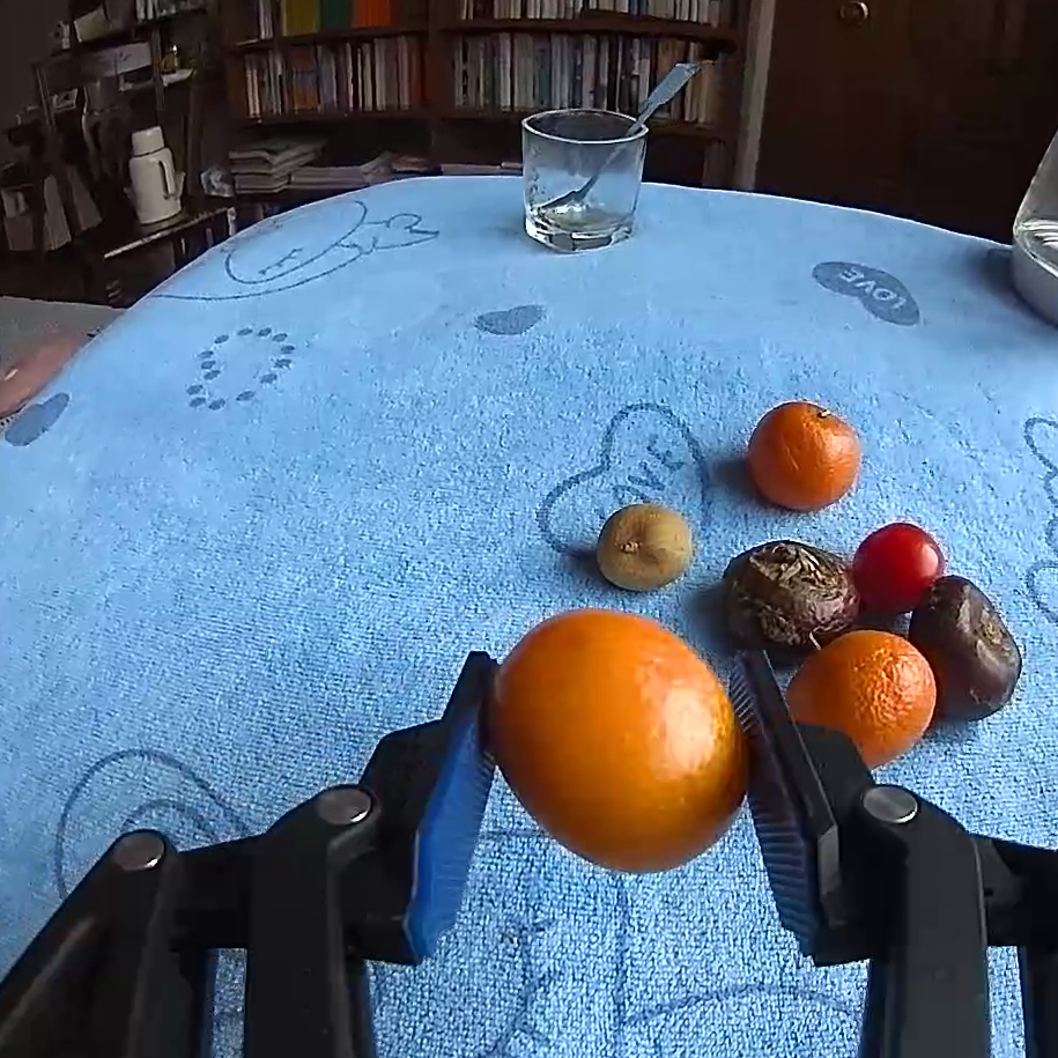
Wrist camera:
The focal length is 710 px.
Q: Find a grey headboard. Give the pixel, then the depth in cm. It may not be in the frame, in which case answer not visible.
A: not visible
Q: Edge to edge, how wide is the small tan fruit? Report lengths in cm. It may not be in the frame, in which case answer not visible.
A: About 2.9 cm.
Q: Point to a red tomato. It may not be in the frame, in which case answer not visible.
A: (897, 566)
Q: Tell me the distance from the viewpoint to the blue tablecloth at (219, 592). Report lengths in cm. It may not be in the frame, in which case answer not visible.
A: About 19.7 cm.
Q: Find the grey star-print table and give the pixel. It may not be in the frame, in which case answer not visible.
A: not visible
